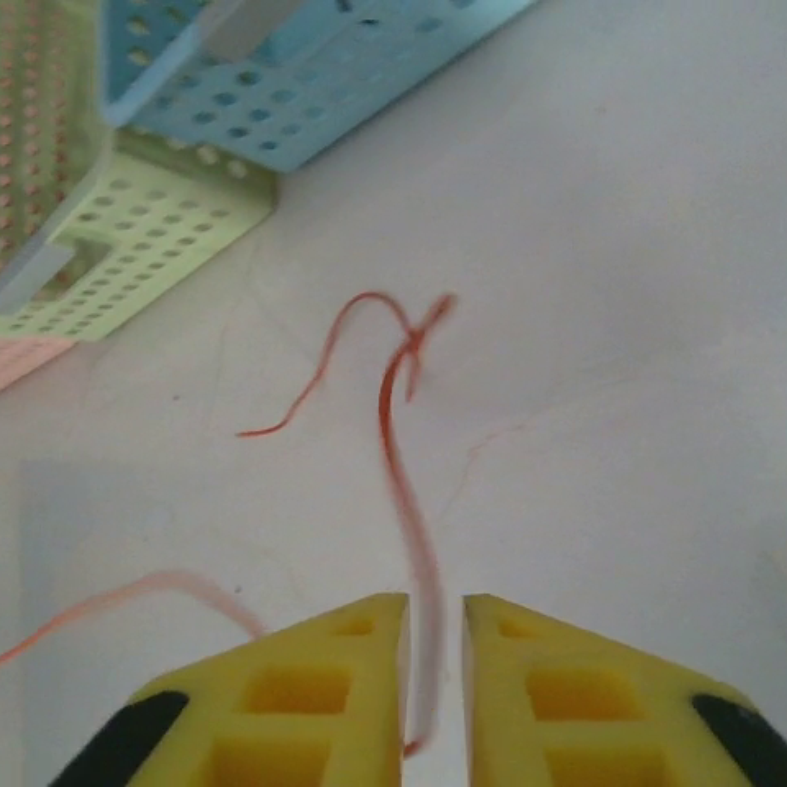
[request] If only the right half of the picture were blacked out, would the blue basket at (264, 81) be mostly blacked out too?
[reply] No
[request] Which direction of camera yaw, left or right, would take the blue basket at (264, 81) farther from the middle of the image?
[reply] Right
